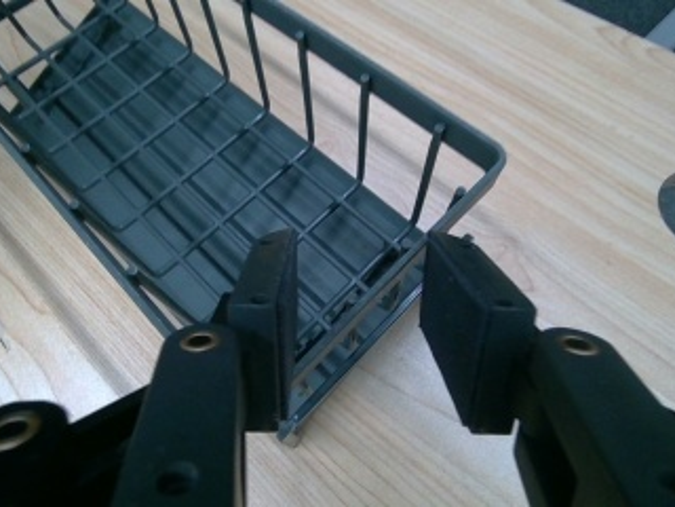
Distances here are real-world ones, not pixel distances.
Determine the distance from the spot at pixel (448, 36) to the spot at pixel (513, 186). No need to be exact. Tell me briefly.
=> approx 0.11 m
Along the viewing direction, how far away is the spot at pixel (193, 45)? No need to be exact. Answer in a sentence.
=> That's 0.27 m.
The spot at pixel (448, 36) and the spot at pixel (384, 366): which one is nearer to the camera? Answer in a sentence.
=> The spot at pixel (384, 366) is the nearer one.
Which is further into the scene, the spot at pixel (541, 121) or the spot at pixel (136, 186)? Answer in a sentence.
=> The spot at pixel (541, 121) is more distant.
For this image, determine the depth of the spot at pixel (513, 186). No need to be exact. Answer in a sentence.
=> It's roughly 0.23 m from the lens.
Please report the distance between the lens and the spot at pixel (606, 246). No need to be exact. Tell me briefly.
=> 0.22 m from the camera.
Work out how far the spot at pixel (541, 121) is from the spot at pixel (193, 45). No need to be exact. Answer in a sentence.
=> I get 0.20 m.
